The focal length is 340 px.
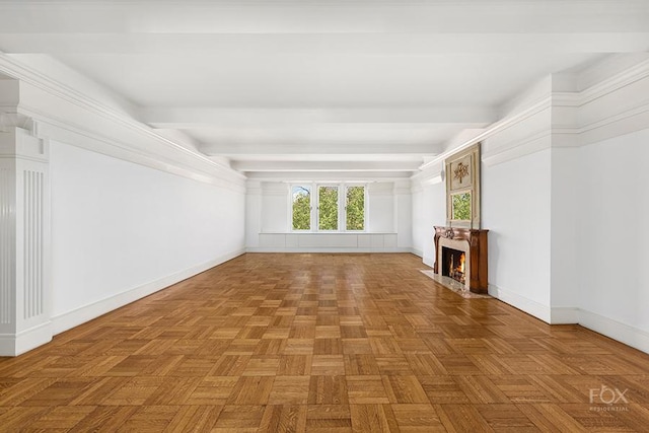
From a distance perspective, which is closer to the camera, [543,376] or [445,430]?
[445,430]

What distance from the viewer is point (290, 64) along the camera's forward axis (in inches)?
136

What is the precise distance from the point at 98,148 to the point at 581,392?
532 centimetres

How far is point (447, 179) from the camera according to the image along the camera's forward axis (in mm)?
6922

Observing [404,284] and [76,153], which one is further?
[404,284]

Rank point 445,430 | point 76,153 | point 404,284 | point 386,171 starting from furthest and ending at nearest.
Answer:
1. point 386,171
2. point 404,284
3. point 76,153
4. point 445,430

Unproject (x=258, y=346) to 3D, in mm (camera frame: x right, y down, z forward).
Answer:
(-624, 1218, 3184)

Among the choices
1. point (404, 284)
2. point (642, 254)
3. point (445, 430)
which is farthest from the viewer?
point (404, 284)

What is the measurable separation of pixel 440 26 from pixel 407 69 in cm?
112

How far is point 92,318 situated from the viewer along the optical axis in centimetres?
402

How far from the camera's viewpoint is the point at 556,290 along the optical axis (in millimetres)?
3846

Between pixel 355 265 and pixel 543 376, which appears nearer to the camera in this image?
pixel 543 376

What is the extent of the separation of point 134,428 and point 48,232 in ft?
7.79

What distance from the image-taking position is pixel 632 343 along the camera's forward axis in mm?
3146

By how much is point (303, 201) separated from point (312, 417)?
10.0m

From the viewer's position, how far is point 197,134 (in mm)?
6484

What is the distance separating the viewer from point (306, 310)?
4395mm

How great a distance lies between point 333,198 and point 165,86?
8.16 m

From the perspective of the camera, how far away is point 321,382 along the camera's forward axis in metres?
2.47

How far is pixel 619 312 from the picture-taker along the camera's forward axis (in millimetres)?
3318

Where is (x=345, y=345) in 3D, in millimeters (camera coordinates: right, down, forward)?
(196, 1215, 3199)

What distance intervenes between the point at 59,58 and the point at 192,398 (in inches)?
136

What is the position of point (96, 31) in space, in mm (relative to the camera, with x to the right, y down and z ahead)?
(-1698, -1376, 2529)
